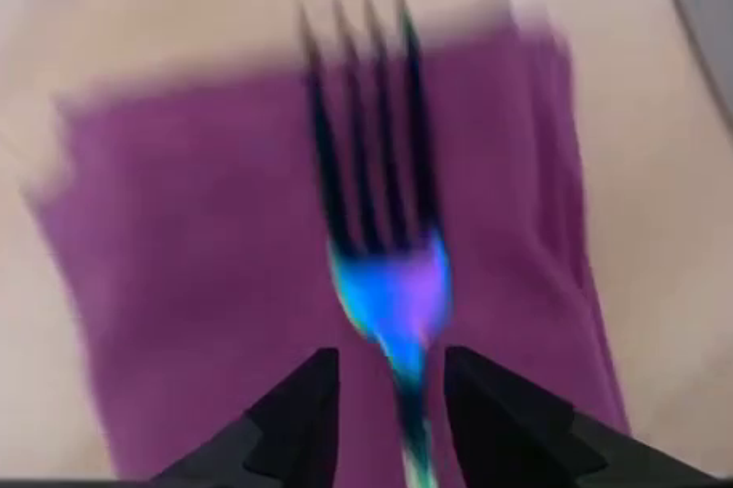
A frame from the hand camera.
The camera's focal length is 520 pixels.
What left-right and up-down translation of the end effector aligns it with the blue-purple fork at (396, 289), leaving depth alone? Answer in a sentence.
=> You'd go 0.2 cm to the right and 1.2 cm up.
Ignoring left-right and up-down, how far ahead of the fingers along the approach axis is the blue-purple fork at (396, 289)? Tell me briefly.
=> Roughly 1.5 cm.
